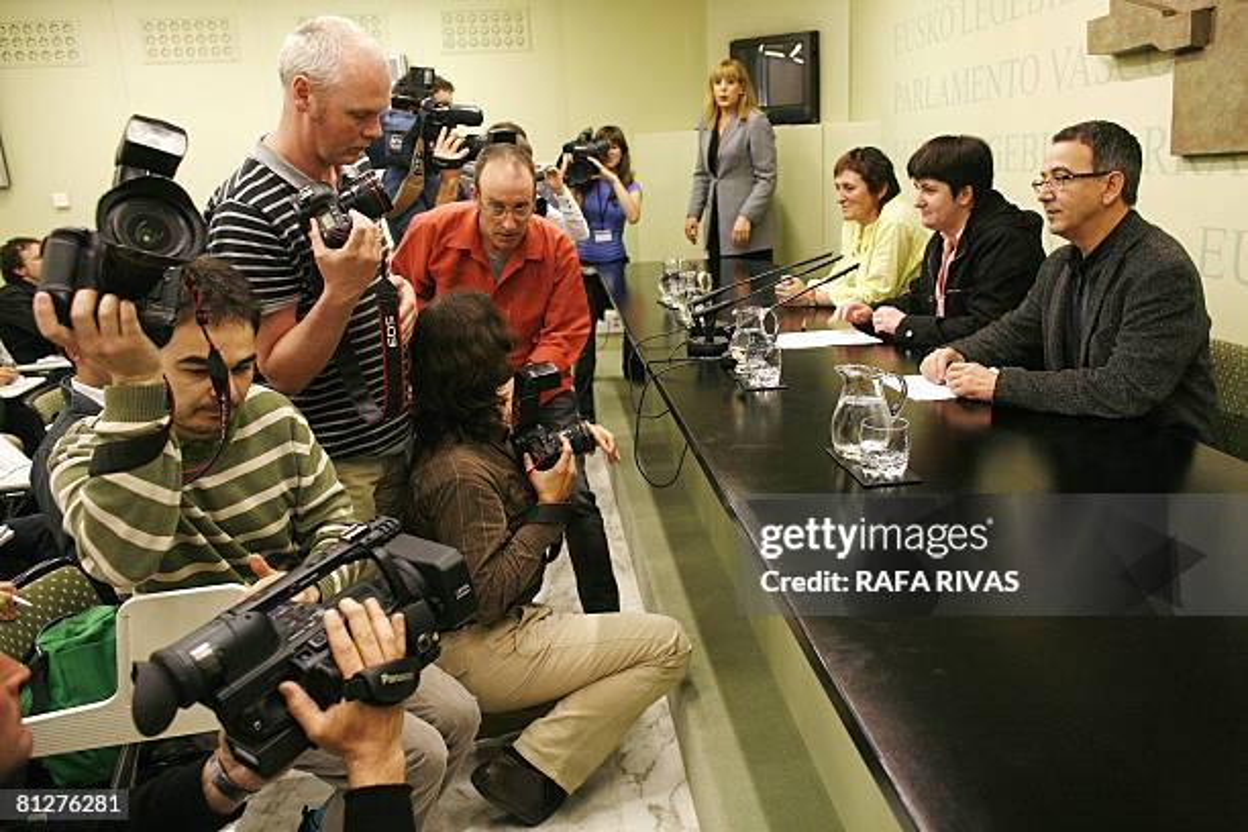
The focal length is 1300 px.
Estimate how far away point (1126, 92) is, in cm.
357.7
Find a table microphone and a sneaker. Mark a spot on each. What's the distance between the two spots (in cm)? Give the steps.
Table microphone: pixel (708, 315), depth ~ 318.1 cm
Sneaker: pixel (518, 788), depth ~ 251.4 cm
Difference across the image ~ 105.2 cm
Depth difference = 318.1 - 251.4 = 66.7 cm
Total distance = sqrt(difference across the image**2 + depth difference**2) = sqrt(105.2**2 + 66.7**2) = 124.6 cm
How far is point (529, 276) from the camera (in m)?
3.141
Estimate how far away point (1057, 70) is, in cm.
396.4
